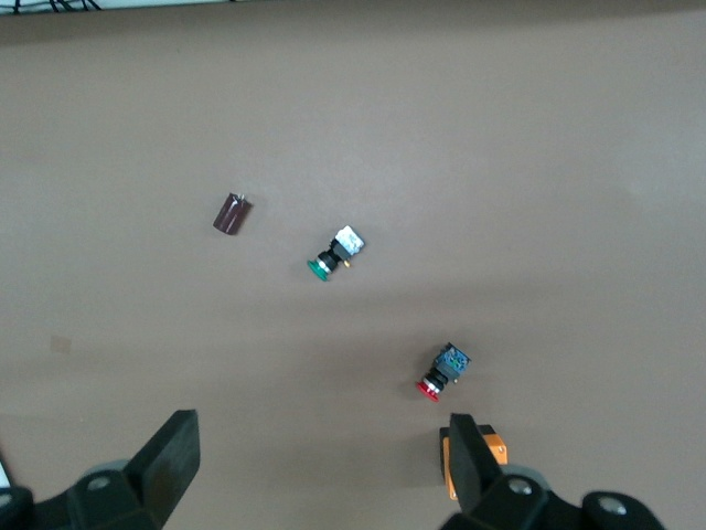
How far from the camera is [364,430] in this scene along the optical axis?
0.620 metres

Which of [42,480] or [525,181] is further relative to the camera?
[42,480]

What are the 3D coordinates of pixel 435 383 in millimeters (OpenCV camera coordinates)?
(110, 162, 590)

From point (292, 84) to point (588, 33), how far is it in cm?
40.6

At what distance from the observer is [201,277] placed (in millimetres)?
604

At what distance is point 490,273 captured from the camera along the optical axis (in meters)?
0.599

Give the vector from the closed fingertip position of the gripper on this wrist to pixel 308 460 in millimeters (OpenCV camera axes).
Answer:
(-59, 226, 461)

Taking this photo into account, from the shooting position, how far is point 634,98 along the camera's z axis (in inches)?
22.71

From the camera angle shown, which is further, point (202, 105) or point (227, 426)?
point (227, 426)

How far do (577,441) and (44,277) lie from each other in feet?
2.646

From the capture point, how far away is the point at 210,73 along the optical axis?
581 millimetres

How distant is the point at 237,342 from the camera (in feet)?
2.007

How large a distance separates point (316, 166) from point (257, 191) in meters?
0.089

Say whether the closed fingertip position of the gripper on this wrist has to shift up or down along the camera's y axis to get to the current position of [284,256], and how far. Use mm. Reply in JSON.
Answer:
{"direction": "up", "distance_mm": 74}

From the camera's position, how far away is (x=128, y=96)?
585mm

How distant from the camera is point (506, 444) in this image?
61.9 cm

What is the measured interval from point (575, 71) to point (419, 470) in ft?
1.980

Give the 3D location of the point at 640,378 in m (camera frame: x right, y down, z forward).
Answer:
(0.410, 0.160, 0.609)

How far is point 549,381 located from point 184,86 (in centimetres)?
66.0

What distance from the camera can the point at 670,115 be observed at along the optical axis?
0.578 m

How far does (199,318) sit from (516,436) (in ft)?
1.609

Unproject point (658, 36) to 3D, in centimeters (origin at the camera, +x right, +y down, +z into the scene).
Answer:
(40.7, -30.9, 57.0)

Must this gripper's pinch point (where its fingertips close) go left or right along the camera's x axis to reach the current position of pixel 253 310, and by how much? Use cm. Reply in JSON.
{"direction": "left", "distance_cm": 13.5}

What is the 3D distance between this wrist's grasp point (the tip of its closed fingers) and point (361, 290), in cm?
44.1
